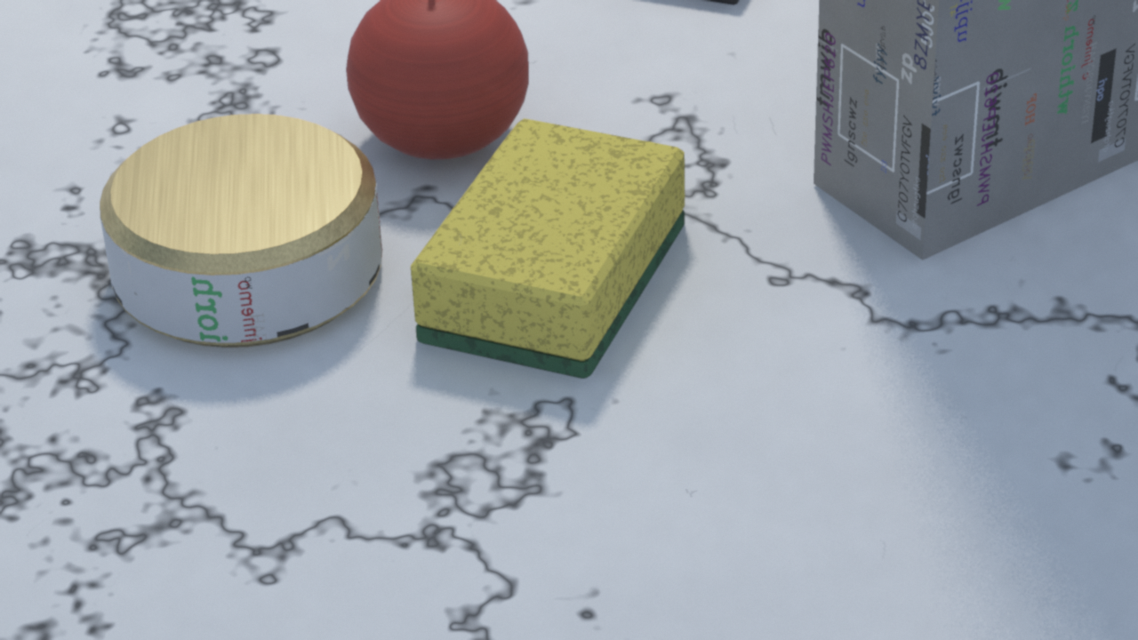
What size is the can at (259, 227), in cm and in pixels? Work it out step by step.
Physical size ≈ 8.3 cm
Edges: (105, 247), (379, 213)
Size in the image = √((379 − 105)² + (247 − 213)²) = 276 px
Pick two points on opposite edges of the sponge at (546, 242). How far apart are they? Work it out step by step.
Physical size ≈ 6.2 cm
Edges: (465, 192), (638, 300)
Size in the image = √((638 − 465)² + (300 − 192)²) = 204 px
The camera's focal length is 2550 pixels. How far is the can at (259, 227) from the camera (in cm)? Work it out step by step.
Depth = focal length × physical size ÷ size in the image = 2550 × 8.3 ÷ 276 = 76.7 cm
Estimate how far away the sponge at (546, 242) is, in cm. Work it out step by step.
Depth = focal length × physical size ÷ size in the image = 2550 × 6.2 ÷ 204 = 77.5 cm
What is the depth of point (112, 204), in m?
0.78
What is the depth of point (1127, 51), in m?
0.81
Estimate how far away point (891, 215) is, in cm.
80.3
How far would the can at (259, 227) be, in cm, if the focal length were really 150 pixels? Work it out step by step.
Depth = focal length × physical size ÷ size in the image = 150 × 8.3 ÷ 276 = 4.5 cm
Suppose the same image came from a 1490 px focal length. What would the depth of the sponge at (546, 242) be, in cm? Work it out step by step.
Depth = focal length × physical size ÷ size in the image = 1490 × 6.2 ÷ 204 = 45.3 cm
